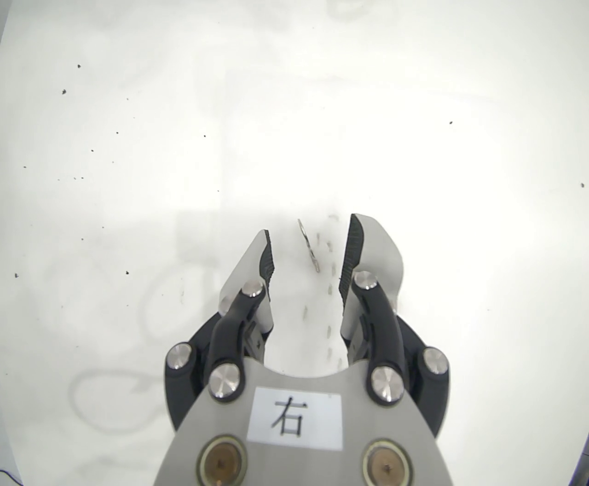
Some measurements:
Please report the distance between the lens and the thin silvery metal key near (x=311, y=252).
A) 2.7 inches B) 27.1 inches C) 5.9 inches D) 12.6 inches
C) 5.9 inches
Please report the distance between the lens and the point at (x=426, y=229).
A) 22.3 inches B) 6.1 inches C) 11.7 inches
B) 6.1 inches
Please report the distance between the lens and the point at (x=330, y=376).
A) 2.4 inches B) 1.1 inches
A) 2.4 inches
Please report the distance between the lens and the point at (x=399, y=84).
A) 12.3 inches B) 6.0 inches C) 25.2 inches
B) 6.0 inches
